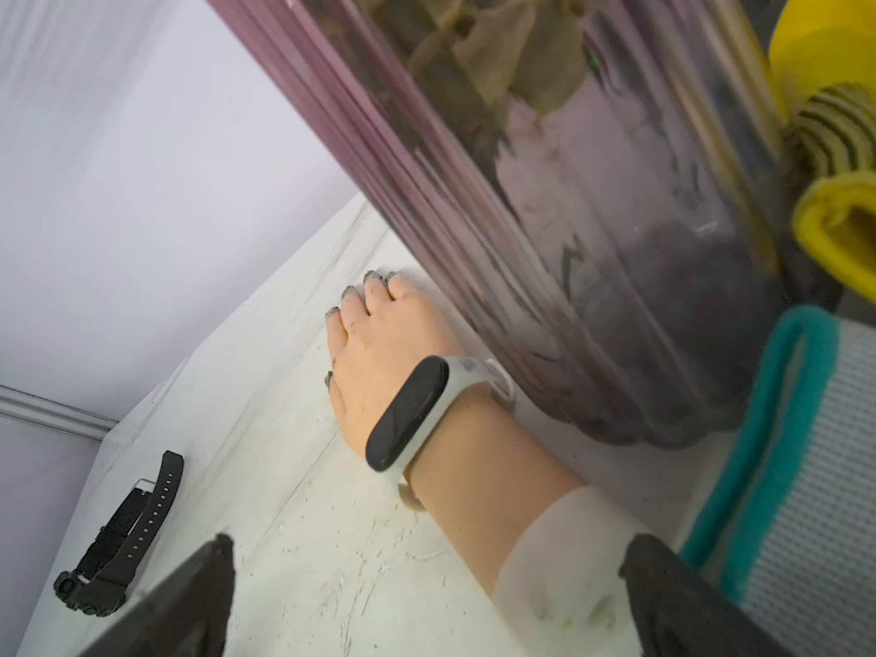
Input: What lateral offset do the fingertips have to make up to be aligned with the black-strapped watch @ column 91, row 588 in centimeters? Return JSON. Positive means left.
Output: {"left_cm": 28.1}
Input: How far above or below the gripper's pointing line is the black-strapped watch @ column 91, row 588 in the wrist camera image in centimeters? Return JSON. Positive means up.
Output: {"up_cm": -25.6}
Input: Would the black-strapped watch @ column 91, row 588 remain out ahead of the end effector after it moves 23 cm forward? Return JSON.
Output: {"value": false}
